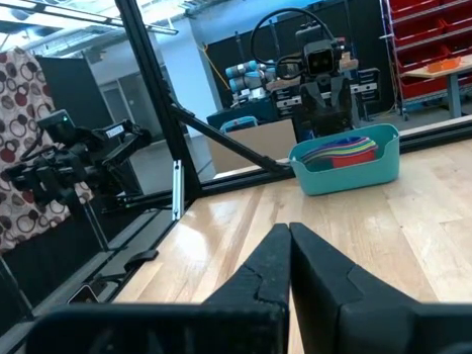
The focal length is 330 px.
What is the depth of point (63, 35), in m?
4.042
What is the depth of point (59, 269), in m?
2.174
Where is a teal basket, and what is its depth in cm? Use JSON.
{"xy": [325, 179], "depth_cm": 58.0}
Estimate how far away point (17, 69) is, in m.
2.158
